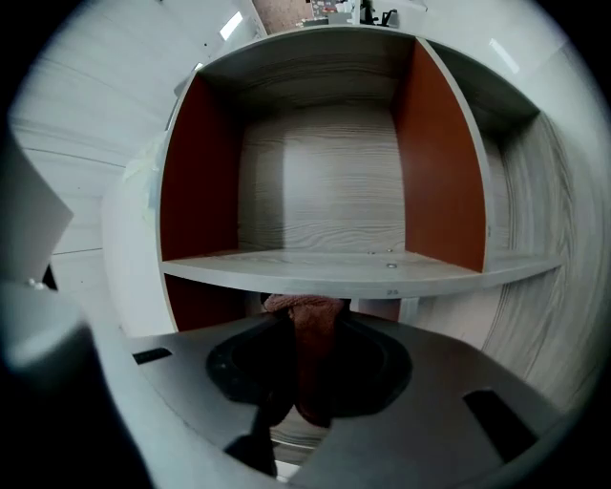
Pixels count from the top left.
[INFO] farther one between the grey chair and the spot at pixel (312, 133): Can't see any grey chair
